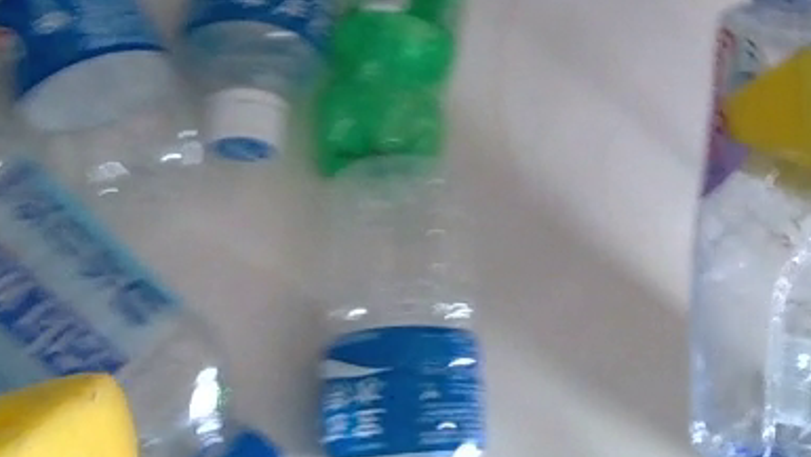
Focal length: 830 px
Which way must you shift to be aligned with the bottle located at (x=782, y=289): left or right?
right
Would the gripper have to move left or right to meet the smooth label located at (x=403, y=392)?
left
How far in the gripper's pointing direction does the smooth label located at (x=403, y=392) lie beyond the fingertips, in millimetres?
160
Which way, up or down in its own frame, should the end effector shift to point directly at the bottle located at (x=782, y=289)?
down
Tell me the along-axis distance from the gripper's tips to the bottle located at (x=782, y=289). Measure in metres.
0.147
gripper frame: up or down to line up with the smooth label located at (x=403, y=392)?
down
